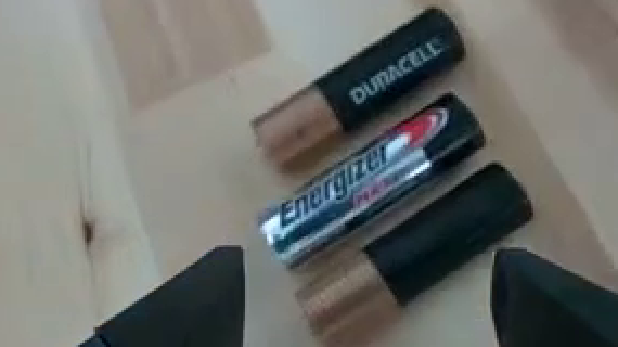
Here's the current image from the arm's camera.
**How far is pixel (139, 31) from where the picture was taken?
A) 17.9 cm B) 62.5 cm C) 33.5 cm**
A) 17.9 cm

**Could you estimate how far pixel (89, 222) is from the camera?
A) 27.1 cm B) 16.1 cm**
B) 16.1 cm

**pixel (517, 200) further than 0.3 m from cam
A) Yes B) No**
B) No

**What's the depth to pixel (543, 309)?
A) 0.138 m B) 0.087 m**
B) 0.087 m

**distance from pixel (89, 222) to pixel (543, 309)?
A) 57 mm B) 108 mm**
B) 108 mm

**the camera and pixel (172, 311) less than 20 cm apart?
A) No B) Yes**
B) Yes

